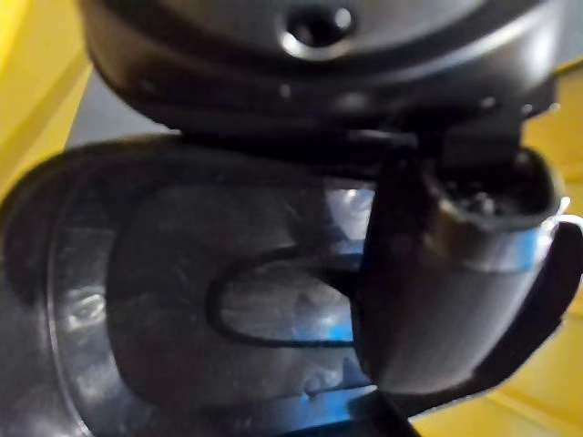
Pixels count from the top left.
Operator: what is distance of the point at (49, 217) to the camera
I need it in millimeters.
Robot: About 63 mm
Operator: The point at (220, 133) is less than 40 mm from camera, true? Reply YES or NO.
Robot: NO
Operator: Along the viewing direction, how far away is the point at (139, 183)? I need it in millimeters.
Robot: About 66 mm
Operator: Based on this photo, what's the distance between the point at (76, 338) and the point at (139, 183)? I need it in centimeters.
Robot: About 6.5 cm
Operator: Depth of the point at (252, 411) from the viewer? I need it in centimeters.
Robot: About 9.3 cm
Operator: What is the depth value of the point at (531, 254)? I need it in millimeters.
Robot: About 42 mm
